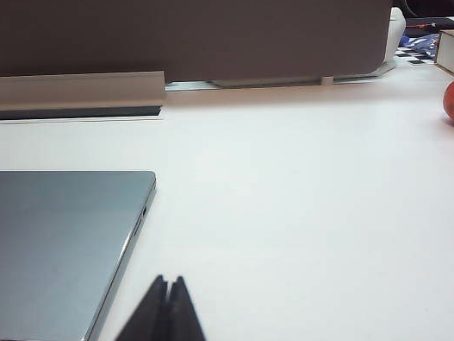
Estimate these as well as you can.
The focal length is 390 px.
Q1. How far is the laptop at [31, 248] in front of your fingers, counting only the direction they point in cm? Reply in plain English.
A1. The gripper's remaining advance to be level with the laptop at [31, 248] is 18.2cm.

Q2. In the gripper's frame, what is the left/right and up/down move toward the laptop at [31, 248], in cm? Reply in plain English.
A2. To center the laptop at [31, 248] on the tool axis, the gripper moves 15.1cm to the left and 18.3cm down.

